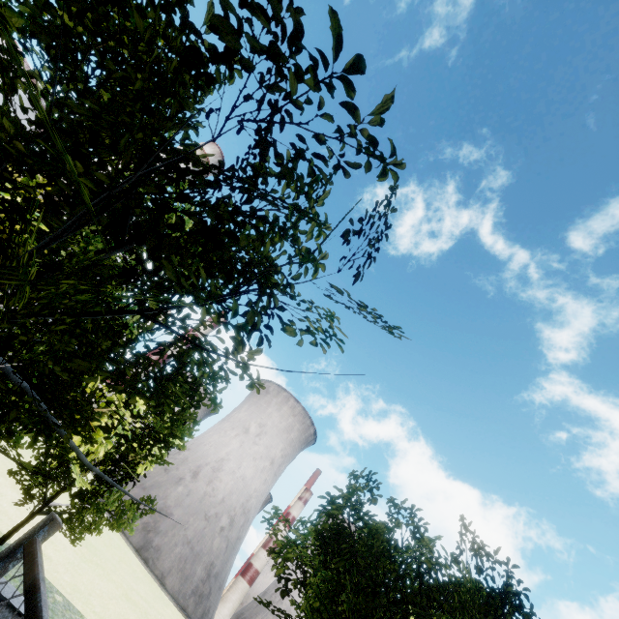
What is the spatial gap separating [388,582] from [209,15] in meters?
13.8

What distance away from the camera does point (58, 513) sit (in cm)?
868

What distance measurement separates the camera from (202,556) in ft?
189

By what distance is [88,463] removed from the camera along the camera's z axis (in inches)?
100.0

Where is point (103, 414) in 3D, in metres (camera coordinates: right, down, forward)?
(-3.39, 1.72, 5.08)

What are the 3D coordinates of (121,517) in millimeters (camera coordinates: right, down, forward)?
(-5580, 6182, 9180)

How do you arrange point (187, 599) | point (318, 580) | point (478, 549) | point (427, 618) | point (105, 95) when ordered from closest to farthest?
point (105, 95) < point (427, 618) < point (478, 549) < point (318, 580) < point (187, 599)

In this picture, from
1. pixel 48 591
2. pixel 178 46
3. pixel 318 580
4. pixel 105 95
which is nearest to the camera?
pixel 178 46

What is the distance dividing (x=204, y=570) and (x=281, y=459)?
2669 centimetres

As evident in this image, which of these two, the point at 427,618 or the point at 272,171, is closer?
the point at 272,171

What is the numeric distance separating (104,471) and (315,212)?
891 centimetres

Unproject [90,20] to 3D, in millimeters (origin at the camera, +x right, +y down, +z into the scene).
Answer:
(-2541, -3349, 3590)

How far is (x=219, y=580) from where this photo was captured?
60.2 m

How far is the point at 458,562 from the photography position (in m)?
8.66

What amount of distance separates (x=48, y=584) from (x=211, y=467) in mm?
58319

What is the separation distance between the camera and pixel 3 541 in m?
7.86

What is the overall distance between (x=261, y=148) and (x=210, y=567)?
76539 millimetres

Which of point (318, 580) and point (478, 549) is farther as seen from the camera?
point (318, 580)

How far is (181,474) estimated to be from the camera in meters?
64.9

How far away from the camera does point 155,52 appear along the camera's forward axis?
7.25ft

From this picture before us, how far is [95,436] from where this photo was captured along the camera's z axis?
430 centimetres

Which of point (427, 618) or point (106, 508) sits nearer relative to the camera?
point (427, 618)

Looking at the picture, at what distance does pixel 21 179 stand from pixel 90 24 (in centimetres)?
213
